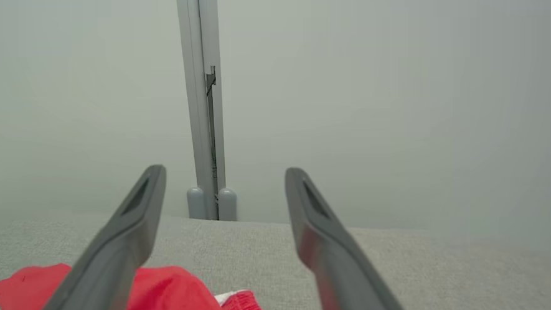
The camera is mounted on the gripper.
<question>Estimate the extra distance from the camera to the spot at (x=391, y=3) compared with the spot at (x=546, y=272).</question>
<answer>About 6.2 inches.</answer>
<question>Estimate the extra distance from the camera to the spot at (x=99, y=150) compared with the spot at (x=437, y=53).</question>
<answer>About 3.4 inches.</answer>
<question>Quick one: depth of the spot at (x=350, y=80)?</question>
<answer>Approximately 20.9 inches.</answer>
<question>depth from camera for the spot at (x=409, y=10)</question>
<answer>Depth: 19.0 inches.</answer>
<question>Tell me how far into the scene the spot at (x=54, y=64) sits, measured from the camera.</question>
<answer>20.5 inches.</answer>
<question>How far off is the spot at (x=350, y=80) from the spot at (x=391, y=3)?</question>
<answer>approx 4.9 inches</answer>
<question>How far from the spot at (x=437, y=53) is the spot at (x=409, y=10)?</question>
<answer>My estimate is 3.2 inches.</answer>
